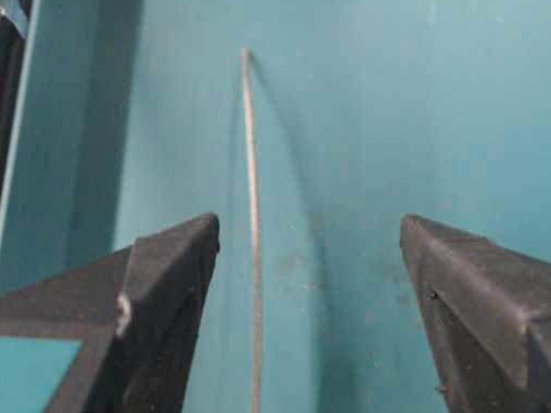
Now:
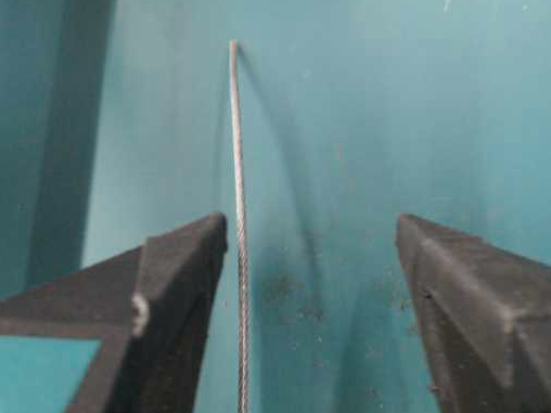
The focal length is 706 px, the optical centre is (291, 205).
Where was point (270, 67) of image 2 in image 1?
[278, 72]
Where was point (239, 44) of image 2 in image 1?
[250, 52]
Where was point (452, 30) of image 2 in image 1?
[438, 41]
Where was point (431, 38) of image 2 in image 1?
[419, 47]
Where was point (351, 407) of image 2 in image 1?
[349, 366]
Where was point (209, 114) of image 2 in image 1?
[225, 112]
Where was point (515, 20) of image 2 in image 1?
[493, 32]
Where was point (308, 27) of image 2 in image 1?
[312, 38]
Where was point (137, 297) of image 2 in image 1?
on the gripper
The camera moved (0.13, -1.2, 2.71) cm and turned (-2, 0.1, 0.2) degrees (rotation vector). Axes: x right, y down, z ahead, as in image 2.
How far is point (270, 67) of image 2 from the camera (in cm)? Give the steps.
In image 1: (278, 72)
Lens distortion: small
Corrected for the turn = (278, 72) rotated by (2, -0.1, -0.2) degrees = (276, 46)
Parallax in y = 46 − 67 = -21 px
Pixels from centre = 46 − 205 = -159 px
Depth = (focal length × move down − pixels from centre × move ahead) / parallax = (706 × (-1.2) − (-159) × 2.71) / (-21) = (-847.2 − (-430.89)) / (-21) = -416.31 / (-21) = 19.8 cm
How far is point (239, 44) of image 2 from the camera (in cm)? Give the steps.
In image 1: (250, 52)
Lens distortion: small
Corrected for the turn = (250, 52) rotated by (2, -0.1, -0.2) degrees = (248, 26)
Parallax in y = 26 − 44 = -18 px
Pixels from centre = 26 − 205 = -179 px
Depth = (focal length × move down − pixels from centre × move ahead) / parallax = (706 × (-1.2) − (-179) × 2.71) / (-18) = (-847.2 − (-485.09)) / (-18) = -362.11 / (-18) = 20.1 cm
